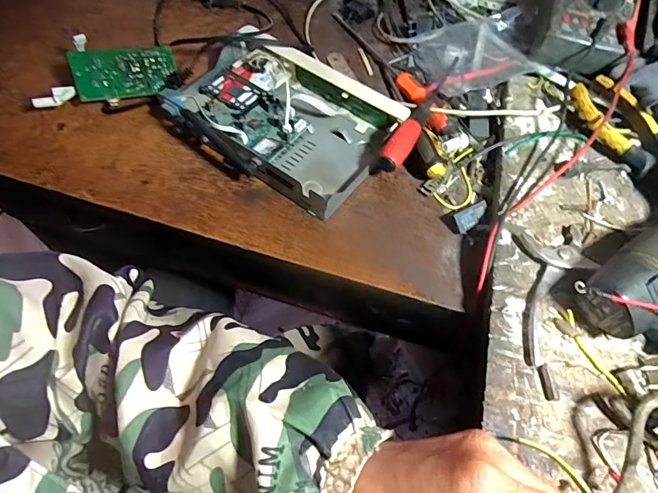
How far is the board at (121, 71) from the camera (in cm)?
45.9
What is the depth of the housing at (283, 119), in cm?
45.1
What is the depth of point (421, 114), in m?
0.438
